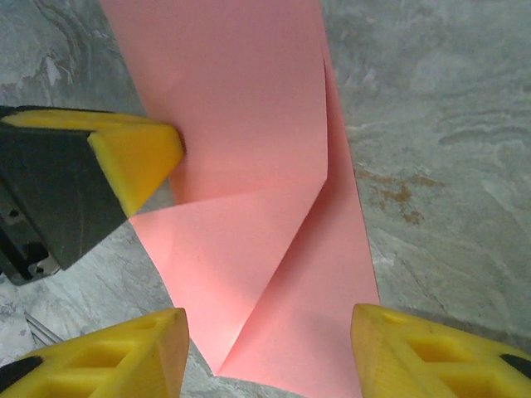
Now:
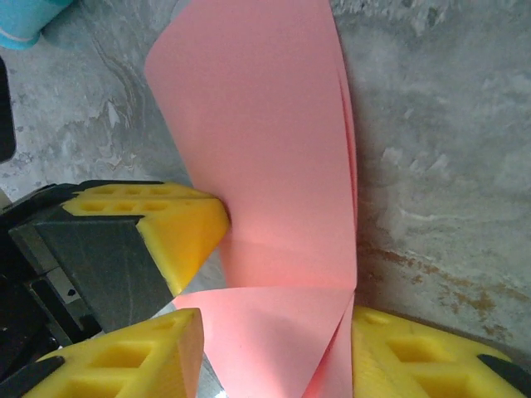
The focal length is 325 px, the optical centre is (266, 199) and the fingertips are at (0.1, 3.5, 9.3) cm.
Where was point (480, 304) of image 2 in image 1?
[401, 196]
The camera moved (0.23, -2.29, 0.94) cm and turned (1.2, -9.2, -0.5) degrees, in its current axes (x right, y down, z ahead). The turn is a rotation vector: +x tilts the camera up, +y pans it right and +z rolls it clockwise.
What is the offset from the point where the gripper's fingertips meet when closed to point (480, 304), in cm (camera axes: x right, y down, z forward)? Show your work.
Match in image 1: (401, 196)
Lens distortion: small
Without the rotation = (401, 196) rotated by (-1.2, 9.2, 0.5) degrees = (467, 204)
Shift in y = 204 - 304 = -100 px
Pixels from centre = 204 - 199 = 5 px
Depth = (focal length · move down - pixels from centre · move ahead) / shift = (325 · (-2.29) - 5 · 0.94) / (-100) = (-744.25 - 4.7) / (-100) = -748.95 / (-100) = 7.5 cm
Right of the camera = (x - centre x) · depth / focal length = (480 - 266) · 7.5 / 325 = 4.9 cm
Down from the camera = (y - centre y) · depth / focal length = (304 - 199) · 7.5 / 325 = 2.4 cm
Offset = (right, down, depth) - fingertips = (4.9, 2.4, 7.5) - (0.1, 3.5, 9.3) = (4.8, -1.1, -1.8) cm
If I closed now, would that point be between the fingertips? maybe
